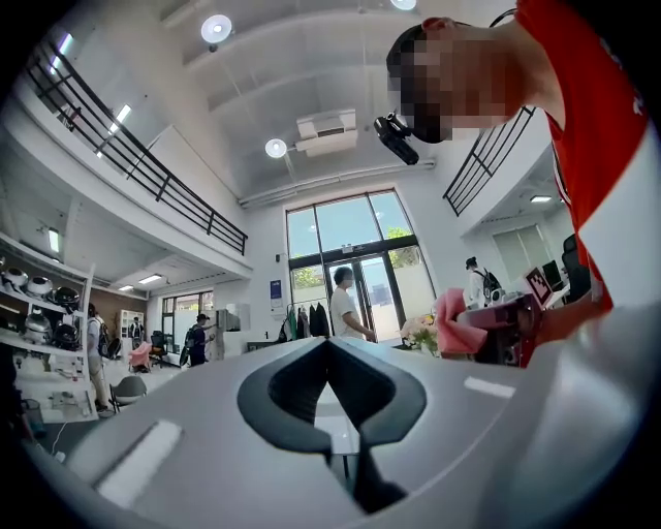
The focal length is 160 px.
<question>Please tell me whether pixel (255, 182) or pixel (368, 278) is farther from the camera. Reply in plain English.</question>
<answer>Of the pair pixel (255, 182) and pixel (368, 278), the one farther out is pixel (255, 182).</answer>
<question>Ranking pixel (318, 174) and pixel (428, 268) by distance from the camera, which comes out farther? Reply in plain English.</question>
<answer>From the camera's viewpoint, the farther of pixel (318, 174) and pixel (428, 268) is pixel (318, 174).</answer>
<question>What is the Euclidean distance between pixel (318, 174) and pixel (368, 278)? Reply in plain English.</question>
<answer>From pixel (318, 174) to pixel (368, 278) it is 12.6 feet.</answer>
<question>Pixel (428, 268) is how far from pixel (434, 182)? Reply in plain English.</question>
<answer>The distance of pixel (434, 182) from pixel (428, 268) is about 10.4 feet.</answer>
